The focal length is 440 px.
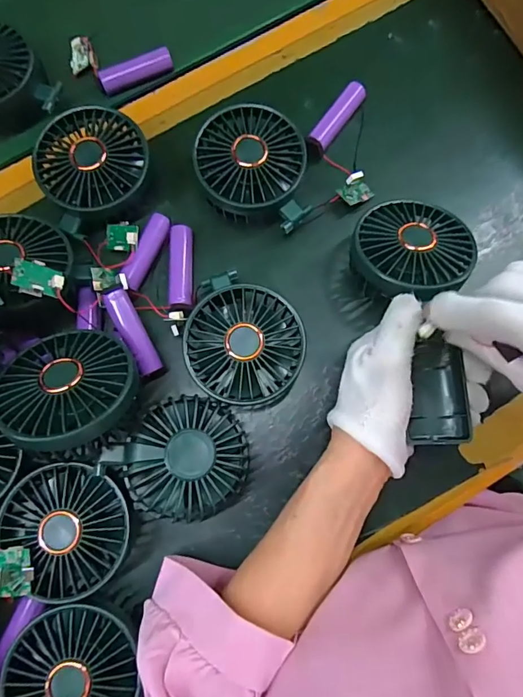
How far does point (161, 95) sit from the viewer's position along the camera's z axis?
388 mm

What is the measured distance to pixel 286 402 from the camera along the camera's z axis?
349 millimetres

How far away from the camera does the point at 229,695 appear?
23.4 cm

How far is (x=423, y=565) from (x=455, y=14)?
1.568ft

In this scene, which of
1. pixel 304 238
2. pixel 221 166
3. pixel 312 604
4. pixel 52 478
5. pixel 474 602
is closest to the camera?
pixel 474 602

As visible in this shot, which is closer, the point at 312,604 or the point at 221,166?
the point at 312,604

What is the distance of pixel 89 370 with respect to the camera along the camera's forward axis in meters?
0.283

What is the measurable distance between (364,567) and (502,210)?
1.025 feet

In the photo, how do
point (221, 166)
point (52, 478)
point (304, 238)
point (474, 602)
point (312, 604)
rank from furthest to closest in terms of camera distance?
point (304, 238)
point (221, 166)
point (52, 478)
point (312, 604)
point (474, 602)

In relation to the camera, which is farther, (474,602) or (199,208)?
(199,208)

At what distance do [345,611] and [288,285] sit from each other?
0.769 ft

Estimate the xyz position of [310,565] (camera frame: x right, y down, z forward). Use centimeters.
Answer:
(3.0, 13.3, 27.0)

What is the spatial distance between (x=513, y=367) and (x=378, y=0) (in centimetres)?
37.2

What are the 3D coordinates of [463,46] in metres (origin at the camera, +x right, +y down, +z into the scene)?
(0.188, -0.281, 0.410)

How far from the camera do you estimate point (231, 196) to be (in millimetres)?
334

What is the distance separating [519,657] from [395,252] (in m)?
0.239

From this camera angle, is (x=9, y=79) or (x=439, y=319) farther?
(x=9, y=79)

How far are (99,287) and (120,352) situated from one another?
66 mm

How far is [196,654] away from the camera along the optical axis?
0.254 meters

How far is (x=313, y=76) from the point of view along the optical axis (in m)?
0.400

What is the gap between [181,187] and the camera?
0.384m

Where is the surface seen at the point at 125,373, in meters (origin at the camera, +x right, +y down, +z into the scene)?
(-0.088, 0.016, 0.285)

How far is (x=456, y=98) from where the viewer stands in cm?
40.2
